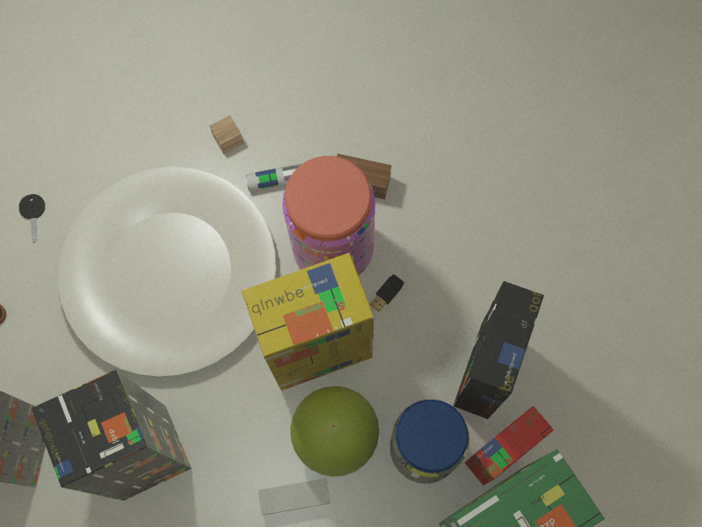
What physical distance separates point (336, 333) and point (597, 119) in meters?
0.42

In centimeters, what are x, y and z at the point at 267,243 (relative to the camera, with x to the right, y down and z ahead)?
(-8.6, -2.0, 98.2)

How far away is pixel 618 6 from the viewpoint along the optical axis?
42.20 inches

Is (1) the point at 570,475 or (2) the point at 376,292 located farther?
(2) the point at 376,292

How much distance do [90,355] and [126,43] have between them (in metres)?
0.35

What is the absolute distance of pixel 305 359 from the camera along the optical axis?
85.4cm

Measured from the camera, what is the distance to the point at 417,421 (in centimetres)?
83.2

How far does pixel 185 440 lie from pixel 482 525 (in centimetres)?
32.7

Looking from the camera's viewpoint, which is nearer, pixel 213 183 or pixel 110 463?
pixel 110 463

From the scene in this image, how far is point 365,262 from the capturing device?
0.96 metres

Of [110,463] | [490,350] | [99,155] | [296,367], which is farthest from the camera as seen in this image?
[99,155]

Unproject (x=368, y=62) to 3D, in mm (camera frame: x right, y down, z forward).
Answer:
(19, -221, 1056)

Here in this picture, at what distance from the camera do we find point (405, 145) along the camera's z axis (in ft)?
3.37

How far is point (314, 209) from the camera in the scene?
84.7 cm

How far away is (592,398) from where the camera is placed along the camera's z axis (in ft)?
3.10

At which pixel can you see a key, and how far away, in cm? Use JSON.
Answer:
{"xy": [32, 211], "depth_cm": 100.8}

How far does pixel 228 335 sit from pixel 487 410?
0.27m

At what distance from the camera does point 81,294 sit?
97.2cm

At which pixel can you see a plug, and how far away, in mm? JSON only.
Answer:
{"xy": [387, 292], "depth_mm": 971}
